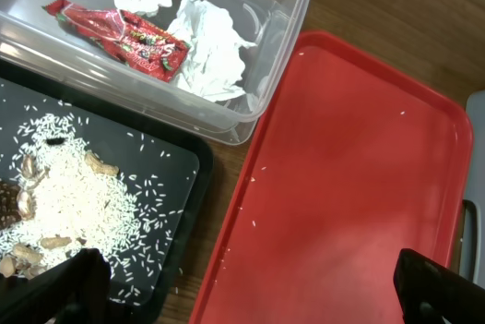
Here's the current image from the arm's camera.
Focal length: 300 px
Query: Shift needed to aim at the red wrapper, excluding any forward motion?
Result: About 121 mm to the left and 48 mm up.
Query: I need to line up with the black tray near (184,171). How far sideways?
Result: It comes to 72 mm to the left.
Query: What's the distance to the black tray from the camera position?
Result: It's roughly 319 mm from the lens.
Query: Give me the depth of the red wrapper.
Result: Roughly 301 mm.
